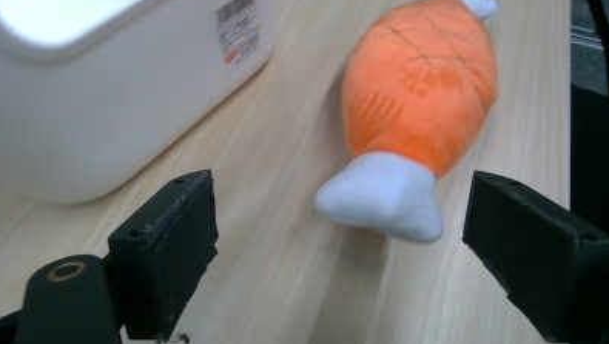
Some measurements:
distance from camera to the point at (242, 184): 7.2 inches
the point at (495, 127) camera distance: 7.9 inches
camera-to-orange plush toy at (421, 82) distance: 5.8 inches
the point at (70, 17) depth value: 4.2 inches
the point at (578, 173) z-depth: 11.8 inches
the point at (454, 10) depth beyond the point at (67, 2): 2.9 inches
